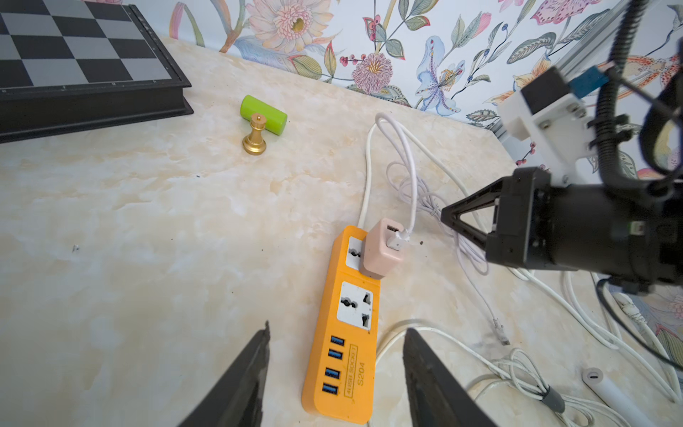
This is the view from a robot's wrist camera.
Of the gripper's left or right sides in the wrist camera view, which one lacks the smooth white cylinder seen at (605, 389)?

left

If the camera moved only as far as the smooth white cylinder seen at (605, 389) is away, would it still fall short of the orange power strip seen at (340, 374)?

no

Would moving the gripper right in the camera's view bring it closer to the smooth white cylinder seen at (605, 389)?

yes

